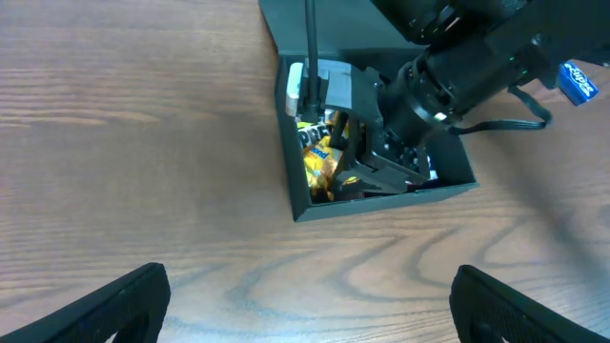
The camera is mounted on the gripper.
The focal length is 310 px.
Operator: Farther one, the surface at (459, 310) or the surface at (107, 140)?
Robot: The surface at (107, 140)
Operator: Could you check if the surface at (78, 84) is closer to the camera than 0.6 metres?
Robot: Yep
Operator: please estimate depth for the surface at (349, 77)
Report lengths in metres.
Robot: About 0.25 metres
